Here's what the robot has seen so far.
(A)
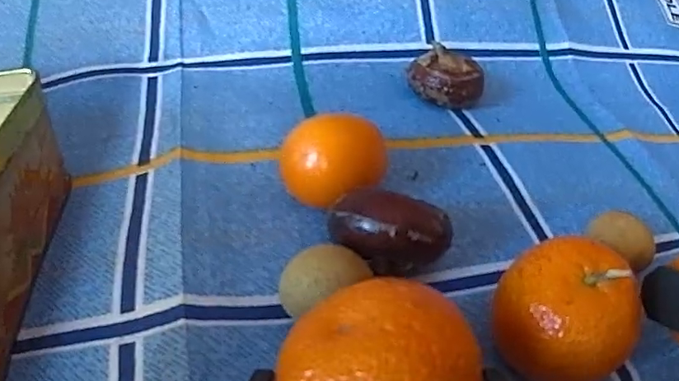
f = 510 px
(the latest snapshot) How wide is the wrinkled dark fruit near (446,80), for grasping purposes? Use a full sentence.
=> The width of the wrinkled dark fruit near (446,80) is 4.0 cm.
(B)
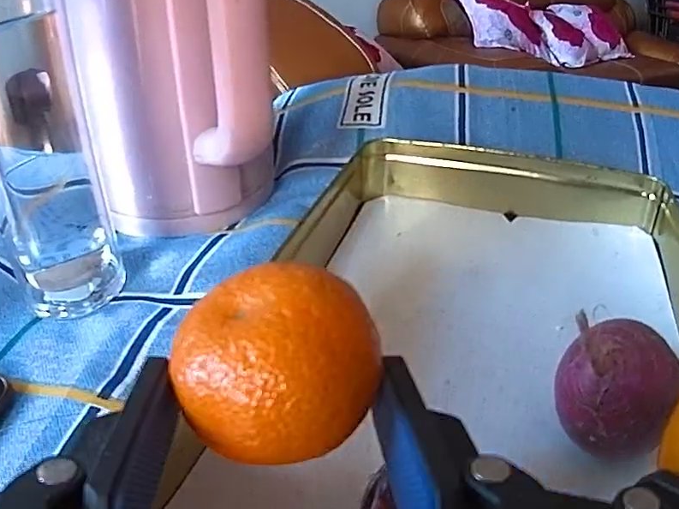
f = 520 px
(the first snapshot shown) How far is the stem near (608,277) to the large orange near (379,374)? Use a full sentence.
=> The actual distance between the stem near (608,277) and the large orange near (379,374) is close to 7.1 cm.
